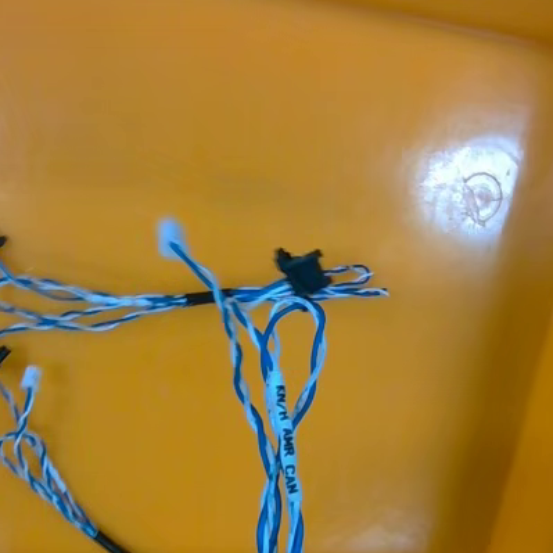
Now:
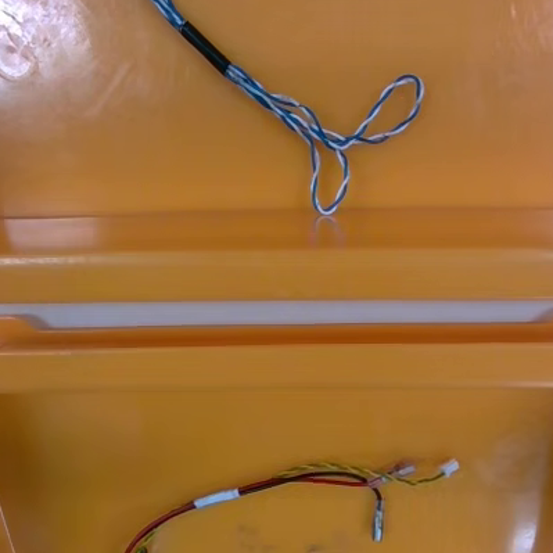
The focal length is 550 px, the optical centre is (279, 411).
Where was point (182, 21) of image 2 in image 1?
[94, 531]
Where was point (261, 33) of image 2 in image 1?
[157, 535]
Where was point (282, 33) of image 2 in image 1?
[173, 535]
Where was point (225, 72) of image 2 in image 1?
out of view
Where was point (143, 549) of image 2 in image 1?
out of view
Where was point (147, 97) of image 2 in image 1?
out of view
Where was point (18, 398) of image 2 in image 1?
out of view
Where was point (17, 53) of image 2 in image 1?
out of view
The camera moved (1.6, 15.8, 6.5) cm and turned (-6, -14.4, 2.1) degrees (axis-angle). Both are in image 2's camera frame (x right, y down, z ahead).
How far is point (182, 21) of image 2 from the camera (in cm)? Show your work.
Match in image 1: (94, 531)
Lens distortion: too large to triangulate
Estimated depth ≈ 18.1 cm
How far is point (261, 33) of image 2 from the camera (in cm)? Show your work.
Match in image 1: (157, 535)
Lens distortion: small
Corrected for the turn = (157, 535) rotated by (6, 14.4, -2.1) degrees = (302, 475)
Parallax in y = 475 - 33 = 442 px
Pixels from centre = 475 - 411 = 64 px
Depth = (focal length · move down - pixels from centre · move ahead) / parallax = (550 · 15.8 - 64 · 6.5) / 442 = (8690 - 416) / 442 = 8274 / 442 = 18.7 cm
